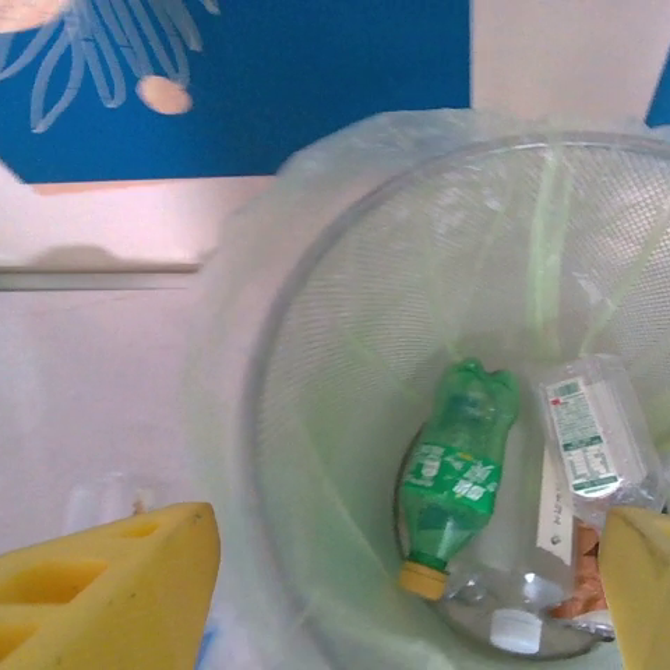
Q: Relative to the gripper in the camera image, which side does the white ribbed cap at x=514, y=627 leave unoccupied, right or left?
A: Left.
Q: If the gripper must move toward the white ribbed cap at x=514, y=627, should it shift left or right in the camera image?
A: Right.
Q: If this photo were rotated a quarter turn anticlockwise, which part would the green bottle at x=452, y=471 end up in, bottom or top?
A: Top.
